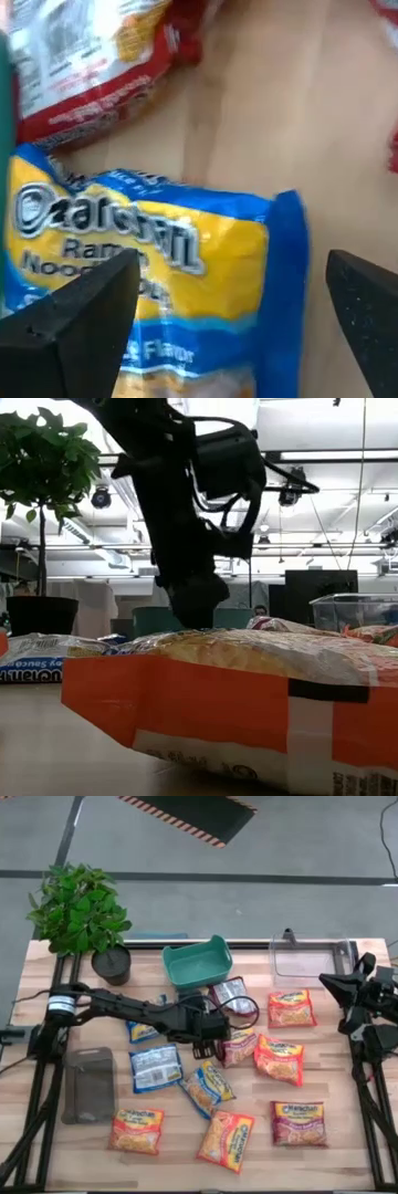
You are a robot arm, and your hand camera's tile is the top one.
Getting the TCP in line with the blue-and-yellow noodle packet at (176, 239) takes 1.8 centimetres left and 0.6 centimetres up.
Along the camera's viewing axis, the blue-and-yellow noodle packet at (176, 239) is 11.2 centimetres out.
